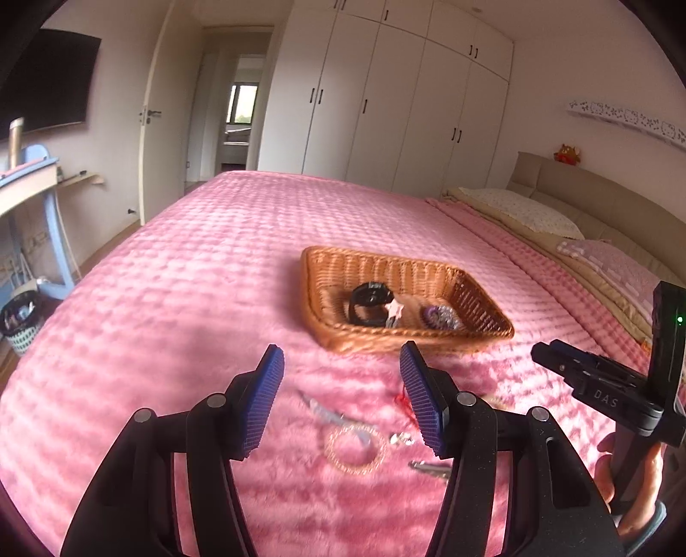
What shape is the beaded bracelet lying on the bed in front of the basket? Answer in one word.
Round
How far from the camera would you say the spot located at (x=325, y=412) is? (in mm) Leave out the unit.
226
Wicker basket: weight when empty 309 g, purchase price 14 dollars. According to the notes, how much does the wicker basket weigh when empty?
The wicker basket weighs 309 g when empty.
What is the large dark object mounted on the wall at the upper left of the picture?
A flat-screen TV
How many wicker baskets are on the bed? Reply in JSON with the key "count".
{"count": 1}
